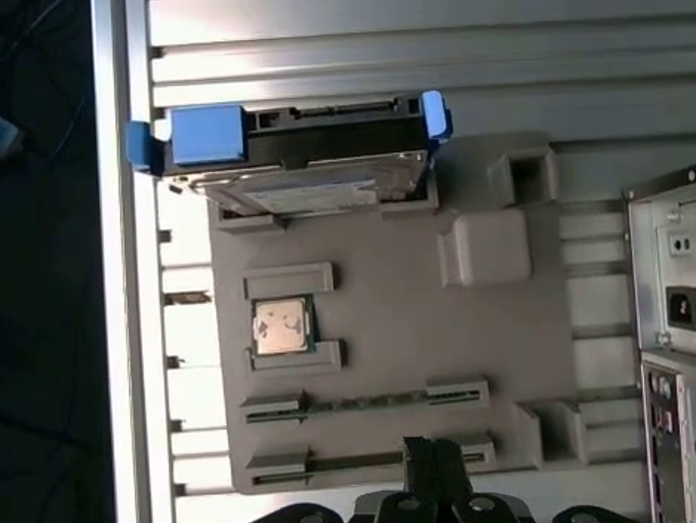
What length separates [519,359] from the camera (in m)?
0.361

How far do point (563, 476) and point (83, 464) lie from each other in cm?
111.2

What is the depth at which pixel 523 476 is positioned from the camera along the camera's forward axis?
36.6cm

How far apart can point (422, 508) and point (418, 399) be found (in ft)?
0.807

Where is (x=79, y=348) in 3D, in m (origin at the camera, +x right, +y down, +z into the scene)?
(-0.535, 0.174, 1.214)

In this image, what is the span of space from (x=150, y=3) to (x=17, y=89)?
3.354ft

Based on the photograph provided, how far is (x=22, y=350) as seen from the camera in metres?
1.217

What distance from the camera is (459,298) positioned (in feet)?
1.191

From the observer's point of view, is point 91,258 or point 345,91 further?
point 91,258

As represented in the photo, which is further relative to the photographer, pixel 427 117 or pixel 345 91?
pixel 345 91

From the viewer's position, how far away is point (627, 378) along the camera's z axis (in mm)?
362

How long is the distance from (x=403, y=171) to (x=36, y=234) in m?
1.170

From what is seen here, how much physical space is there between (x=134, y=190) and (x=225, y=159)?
194 millimetres

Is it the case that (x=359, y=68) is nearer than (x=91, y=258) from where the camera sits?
Yes

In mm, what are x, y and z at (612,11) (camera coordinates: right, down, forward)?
(174, -165, 365)

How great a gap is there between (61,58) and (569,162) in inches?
46.64

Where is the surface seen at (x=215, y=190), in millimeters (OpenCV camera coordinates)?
(-56, -30, 252)

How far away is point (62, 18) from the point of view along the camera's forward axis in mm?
1230

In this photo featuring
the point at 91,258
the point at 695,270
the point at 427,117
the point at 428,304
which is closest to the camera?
the point at 427,117

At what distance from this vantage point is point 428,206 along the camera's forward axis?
0.326 metres

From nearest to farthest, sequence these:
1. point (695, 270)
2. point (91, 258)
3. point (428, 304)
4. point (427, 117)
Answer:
point (427, 117) → point (695, 270) → point (428, 304) → point (91, 258)

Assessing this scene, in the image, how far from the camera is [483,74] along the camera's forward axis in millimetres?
370

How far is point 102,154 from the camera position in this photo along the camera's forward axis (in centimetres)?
38.1
